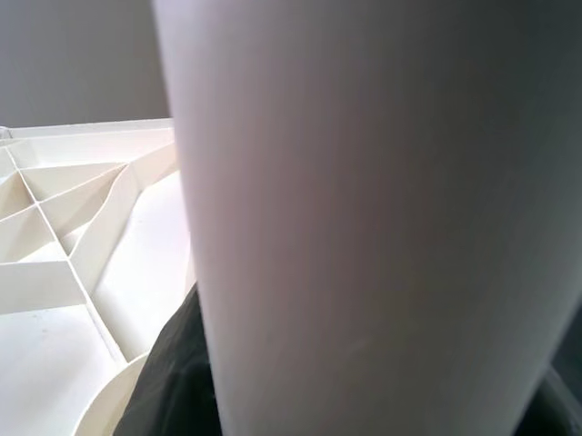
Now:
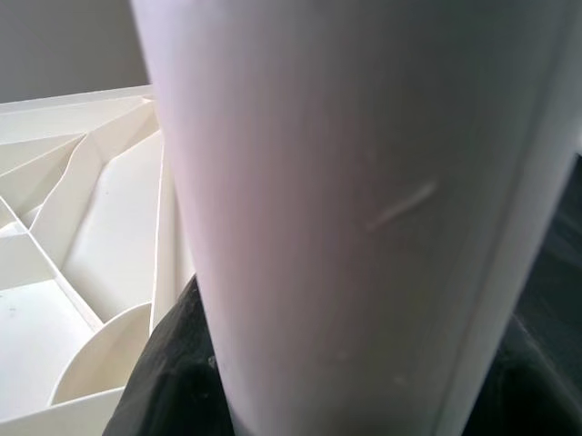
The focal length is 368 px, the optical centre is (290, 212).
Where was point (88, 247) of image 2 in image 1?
[119, 274]
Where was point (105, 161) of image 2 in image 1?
[143, 189]
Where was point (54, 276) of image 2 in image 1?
[84, 302]
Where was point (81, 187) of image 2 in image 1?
[118, 214]
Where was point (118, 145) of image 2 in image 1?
[156, 175]
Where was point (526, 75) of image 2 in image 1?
out of view
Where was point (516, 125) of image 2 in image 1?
out of view
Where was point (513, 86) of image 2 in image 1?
out of view
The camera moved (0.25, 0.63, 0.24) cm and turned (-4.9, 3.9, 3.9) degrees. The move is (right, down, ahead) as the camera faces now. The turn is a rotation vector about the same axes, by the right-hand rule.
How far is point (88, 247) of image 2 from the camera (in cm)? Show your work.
Match in image 1: (119, 274)
Lens distortion: small
Corrected for the turn = (119, 274) rotated by (4.9, -3.9, -3.9) degrees = (94, 256)
Disparity in y = 256 - 247 = 9 px, too small to triangulate
Estimated depth ≈ 22.7 cm
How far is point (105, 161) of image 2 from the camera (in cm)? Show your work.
Match in image 1: (143, 189)
Lens distortion: small
Corrected for the turn = (143, 189) rotated by (4.9, -3.9, -3.9) degrees = (109, 167)
Disparity in y = 167 - 161 = 6 px, too small to triangulate
Estimated depth ≈ 33.0 cm
